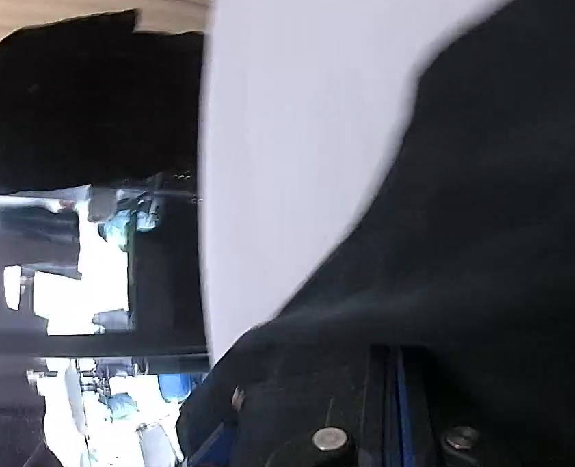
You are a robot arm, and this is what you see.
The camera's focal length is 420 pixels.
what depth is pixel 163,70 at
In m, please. 1.243 m
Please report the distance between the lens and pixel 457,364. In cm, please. 10.7 cm
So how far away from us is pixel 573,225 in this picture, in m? 0.087 m
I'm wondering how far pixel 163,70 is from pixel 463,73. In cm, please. 129.0 cm
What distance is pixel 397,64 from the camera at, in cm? 19.3 cm
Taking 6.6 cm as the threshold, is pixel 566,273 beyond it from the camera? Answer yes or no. yes
